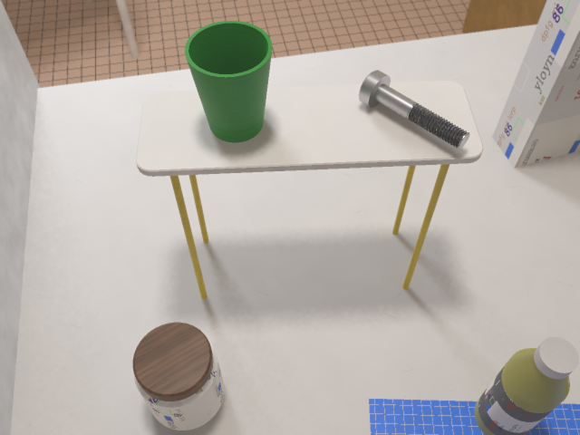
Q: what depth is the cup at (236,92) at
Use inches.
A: around 17.3 in
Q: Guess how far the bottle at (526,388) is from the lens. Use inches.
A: around 19.1 in
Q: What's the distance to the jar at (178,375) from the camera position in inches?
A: around 20.4 in
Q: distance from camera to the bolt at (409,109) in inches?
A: around 19.1 in
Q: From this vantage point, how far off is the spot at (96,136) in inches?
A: around 32.1 in
